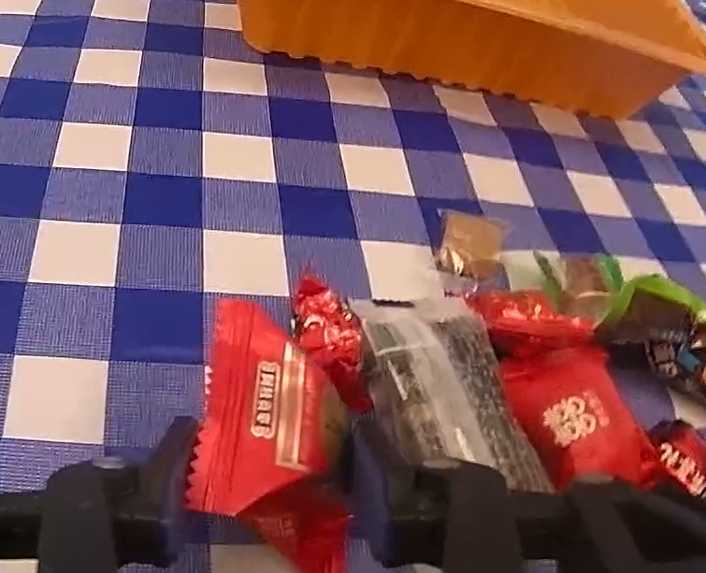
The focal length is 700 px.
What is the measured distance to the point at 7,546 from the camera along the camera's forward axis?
0.280 ft

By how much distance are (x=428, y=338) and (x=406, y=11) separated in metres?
0.16

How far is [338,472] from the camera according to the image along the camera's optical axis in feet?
0.46

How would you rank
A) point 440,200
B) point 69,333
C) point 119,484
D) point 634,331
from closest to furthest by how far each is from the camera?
point 119,484, point 69,333, point 634,331, point 440,200

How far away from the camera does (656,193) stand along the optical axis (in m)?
0.33

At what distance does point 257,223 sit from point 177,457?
0.467 feet

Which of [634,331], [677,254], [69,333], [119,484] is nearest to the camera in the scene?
[119,484]

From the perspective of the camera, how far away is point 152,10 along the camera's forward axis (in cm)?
32.0

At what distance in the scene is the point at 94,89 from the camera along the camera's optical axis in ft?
0.89

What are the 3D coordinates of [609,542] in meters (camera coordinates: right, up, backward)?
(0.033, -0.032, -0.080)

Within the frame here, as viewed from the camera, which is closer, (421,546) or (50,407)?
(421,546)

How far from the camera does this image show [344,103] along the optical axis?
0.31m

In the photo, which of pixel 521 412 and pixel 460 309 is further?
pixel 460 309

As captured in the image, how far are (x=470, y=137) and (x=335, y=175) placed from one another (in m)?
0.08

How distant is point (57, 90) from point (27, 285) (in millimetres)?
105

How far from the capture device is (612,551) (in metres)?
0.08

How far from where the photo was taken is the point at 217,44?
12.32 inches

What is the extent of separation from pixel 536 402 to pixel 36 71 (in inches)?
9.43

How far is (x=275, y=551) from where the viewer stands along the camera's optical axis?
170mm

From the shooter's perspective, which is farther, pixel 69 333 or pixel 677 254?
pixel 677 254

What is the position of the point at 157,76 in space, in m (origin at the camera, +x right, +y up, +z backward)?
(-0.085, 0.092, -0.287)

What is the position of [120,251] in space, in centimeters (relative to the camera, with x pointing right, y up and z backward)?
(-7.7, 1.1, -22.2)

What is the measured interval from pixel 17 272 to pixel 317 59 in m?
0.18
